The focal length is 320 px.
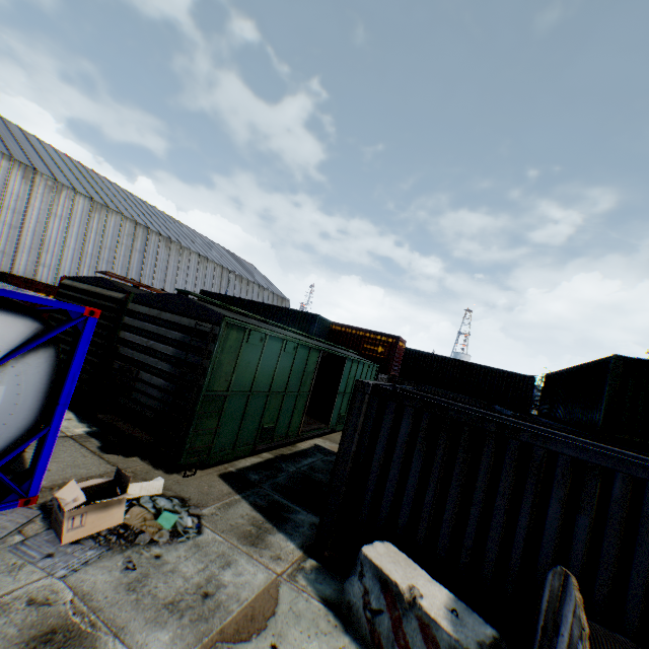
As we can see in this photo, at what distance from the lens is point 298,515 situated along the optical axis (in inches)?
259

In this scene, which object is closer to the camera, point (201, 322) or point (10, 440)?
point (10, 440)

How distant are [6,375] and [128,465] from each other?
330cm

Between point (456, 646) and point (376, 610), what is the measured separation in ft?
3.46

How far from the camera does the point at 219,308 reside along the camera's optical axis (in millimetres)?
8352

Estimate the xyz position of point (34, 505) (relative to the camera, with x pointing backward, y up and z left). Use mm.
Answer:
(-4812, -2684, 4294)

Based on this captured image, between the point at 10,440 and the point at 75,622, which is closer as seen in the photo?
the point at 75,622

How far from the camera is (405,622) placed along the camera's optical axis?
3715 millimetres

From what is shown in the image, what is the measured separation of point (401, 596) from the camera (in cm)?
383

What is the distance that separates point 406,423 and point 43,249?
32.7m

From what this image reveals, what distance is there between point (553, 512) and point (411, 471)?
1837 mm

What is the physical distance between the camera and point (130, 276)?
32812mm

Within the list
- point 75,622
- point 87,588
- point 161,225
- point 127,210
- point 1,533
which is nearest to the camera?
point 75,622

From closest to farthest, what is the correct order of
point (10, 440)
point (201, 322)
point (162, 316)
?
1. point (10, 440)
2. point (201, 322)
3. point (162, 316)

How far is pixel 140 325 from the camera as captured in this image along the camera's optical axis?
7.99 metres

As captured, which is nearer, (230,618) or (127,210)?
(230,618)

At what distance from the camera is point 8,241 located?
79.4ft

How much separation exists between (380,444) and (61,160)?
142ft

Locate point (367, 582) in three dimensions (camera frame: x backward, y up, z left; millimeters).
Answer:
(-4207, -3346, -559)

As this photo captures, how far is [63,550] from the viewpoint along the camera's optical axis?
414 cm

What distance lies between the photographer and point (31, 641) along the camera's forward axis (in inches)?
119

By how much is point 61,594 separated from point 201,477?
140 inches

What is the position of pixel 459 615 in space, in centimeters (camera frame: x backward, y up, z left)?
(-364, -326, -152)
